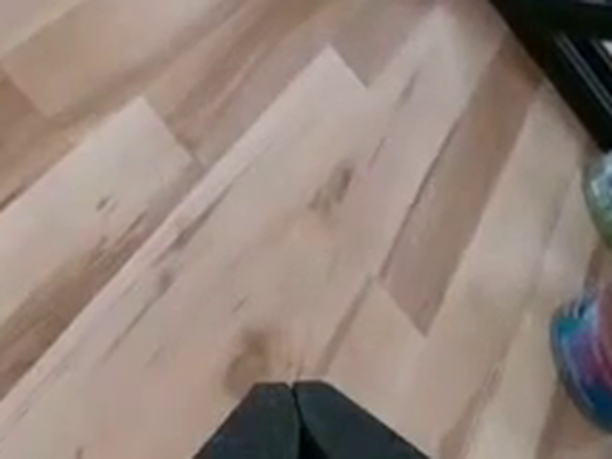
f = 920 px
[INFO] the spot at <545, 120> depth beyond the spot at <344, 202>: 20 centimeters
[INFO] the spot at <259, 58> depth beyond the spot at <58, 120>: 11 centimeters
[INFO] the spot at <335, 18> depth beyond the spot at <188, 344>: 17 centimeters
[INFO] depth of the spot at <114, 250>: 34 centimeters
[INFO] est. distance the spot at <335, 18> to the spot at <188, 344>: 24 centimeters
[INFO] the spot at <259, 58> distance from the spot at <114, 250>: 15 centimeters
